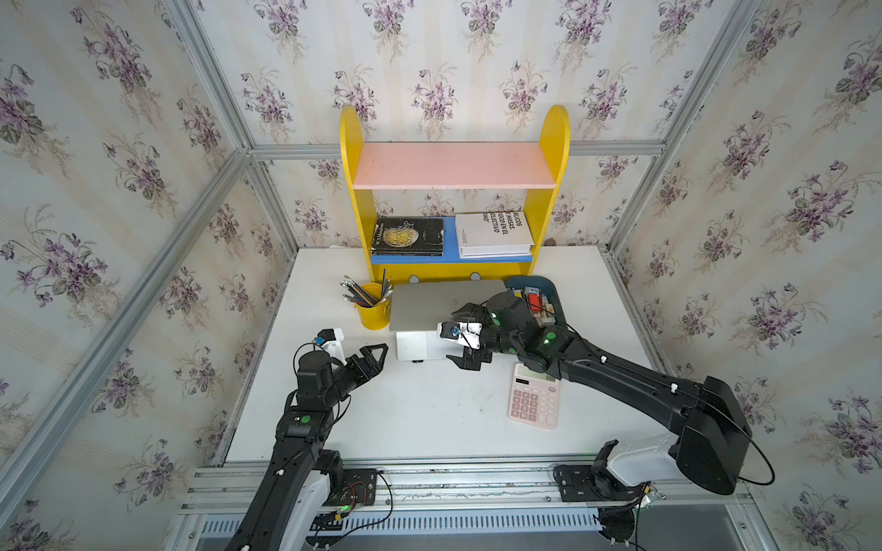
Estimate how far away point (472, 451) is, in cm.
79.8
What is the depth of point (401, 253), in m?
0.99
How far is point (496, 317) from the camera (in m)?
0.61
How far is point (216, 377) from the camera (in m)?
0.85
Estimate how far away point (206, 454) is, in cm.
80.5
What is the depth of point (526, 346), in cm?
60.2
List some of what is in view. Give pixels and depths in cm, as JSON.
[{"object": "black book", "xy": [424, 237], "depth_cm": 103.6}]
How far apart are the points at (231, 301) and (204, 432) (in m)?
0.33
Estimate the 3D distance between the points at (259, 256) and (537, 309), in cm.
89.2
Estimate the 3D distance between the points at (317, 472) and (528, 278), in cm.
77.4
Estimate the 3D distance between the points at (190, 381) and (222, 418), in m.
0.16
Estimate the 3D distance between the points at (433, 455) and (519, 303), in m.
0.45
